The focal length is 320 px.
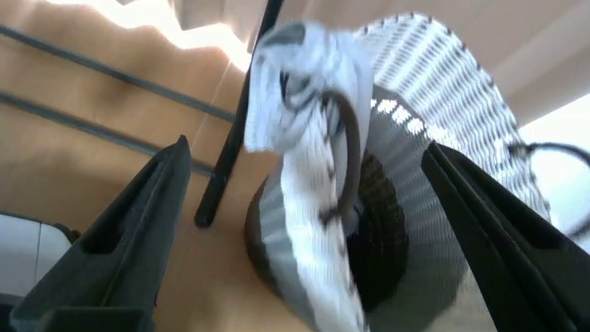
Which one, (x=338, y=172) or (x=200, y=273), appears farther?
(x=200, y=273)

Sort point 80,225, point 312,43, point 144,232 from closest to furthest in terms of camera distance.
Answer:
point 144,232 < point 312,43 < point 80,225

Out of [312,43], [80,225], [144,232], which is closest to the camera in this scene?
[144,232]

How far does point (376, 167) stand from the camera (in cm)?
72.5

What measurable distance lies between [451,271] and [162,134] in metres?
0.663

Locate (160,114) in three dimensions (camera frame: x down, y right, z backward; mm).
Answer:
(-123, -321, -750)

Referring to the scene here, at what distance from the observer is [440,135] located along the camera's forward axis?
0.571m

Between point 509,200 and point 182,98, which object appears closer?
point 509,200

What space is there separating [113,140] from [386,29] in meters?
0.605

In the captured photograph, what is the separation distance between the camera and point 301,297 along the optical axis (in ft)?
1.513

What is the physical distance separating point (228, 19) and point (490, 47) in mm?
665

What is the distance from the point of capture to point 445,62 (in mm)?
512

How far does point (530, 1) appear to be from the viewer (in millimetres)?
686

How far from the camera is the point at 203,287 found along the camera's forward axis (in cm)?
67.2

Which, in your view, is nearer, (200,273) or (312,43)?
(312,43)

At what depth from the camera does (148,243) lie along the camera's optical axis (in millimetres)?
117

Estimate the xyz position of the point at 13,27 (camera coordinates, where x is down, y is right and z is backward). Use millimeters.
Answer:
(-316, -641, -698)

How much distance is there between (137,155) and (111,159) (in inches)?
2.11

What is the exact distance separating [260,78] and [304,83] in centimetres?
8.2

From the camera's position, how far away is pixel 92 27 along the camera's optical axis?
0.755m

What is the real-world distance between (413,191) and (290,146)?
368 mm

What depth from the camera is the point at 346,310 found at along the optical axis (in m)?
0.314

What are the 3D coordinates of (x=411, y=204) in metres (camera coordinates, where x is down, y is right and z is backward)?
(0.081, 0.243, -0.676)
